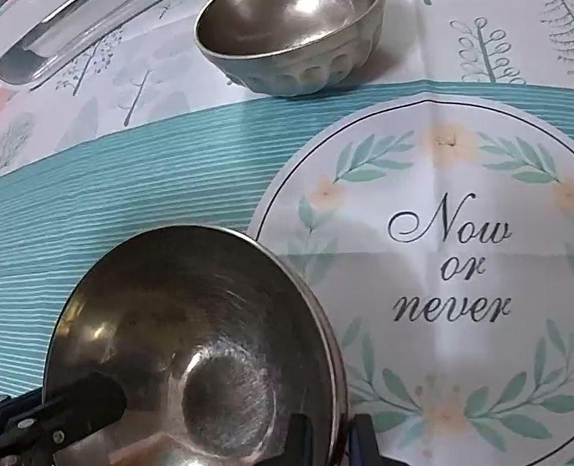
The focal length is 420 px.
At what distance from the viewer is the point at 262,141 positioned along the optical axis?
242 millimetres

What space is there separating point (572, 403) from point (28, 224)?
0.381m

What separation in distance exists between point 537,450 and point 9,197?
43.6cm

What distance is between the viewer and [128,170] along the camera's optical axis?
273mm

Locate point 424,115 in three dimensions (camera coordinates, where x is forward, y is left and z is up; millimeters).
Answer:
(216, -74, 68)

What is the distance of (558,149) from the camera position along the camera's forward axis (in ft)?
0.602

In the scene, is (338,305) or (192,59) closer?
(338,305)

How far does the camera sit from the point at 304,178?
0.220m

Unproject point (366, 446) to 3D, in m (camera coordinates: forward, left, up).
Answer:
(0.093, -0.020, -0.054)

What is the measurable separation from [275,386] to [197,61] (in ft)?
0.852

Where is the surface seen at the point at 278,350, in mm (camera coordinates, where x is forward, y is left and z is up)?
(144, 3, -42)

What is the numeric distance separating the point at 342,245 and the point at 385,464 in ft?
0.398

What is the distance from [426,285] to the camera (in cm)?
17.5

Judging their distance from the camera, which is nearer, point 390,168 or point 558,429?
point 558,429

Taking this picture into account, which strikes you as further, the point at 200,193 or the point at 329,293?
the point at 200,193

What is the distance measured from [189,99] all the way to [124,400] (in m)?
0.212

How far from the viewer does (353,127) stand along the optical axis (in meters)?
0.226

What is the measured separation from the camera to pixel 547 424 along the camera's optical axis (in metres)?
0.132

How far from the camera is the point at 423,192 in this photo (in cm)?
19.6

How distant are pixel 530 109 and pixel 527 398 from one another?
158 mm

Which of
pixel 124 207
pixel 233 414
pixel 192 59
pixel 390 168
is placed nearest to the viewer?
pixel 233 414

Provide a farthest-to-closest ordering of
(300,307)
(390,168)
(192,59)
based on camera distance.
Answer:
(192,59)
(390,168)
(300,307)

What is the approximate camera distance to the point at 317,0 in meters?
0.234
